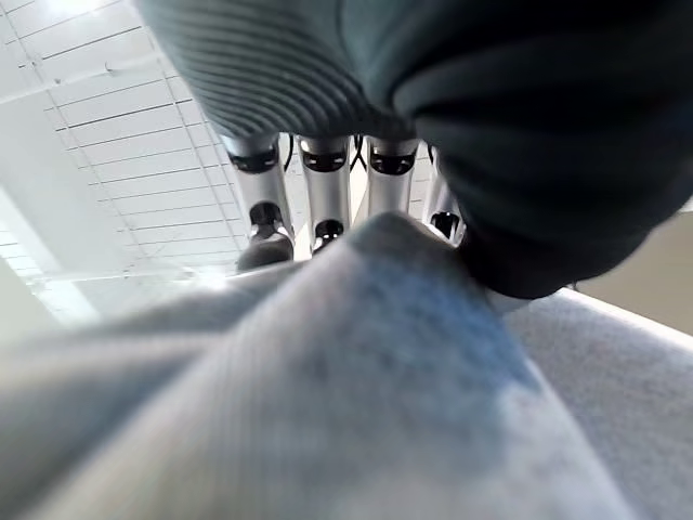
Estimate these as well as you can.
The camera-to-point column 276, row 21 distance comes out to 0.07 m.
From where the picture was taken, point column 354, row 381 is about 0.07 m away.
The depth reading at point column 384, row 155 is 0.13 m.
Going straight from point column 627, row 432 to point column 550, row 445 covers 0.04 m.
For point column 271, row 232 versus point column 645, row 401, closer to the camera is point column 645, row 401.
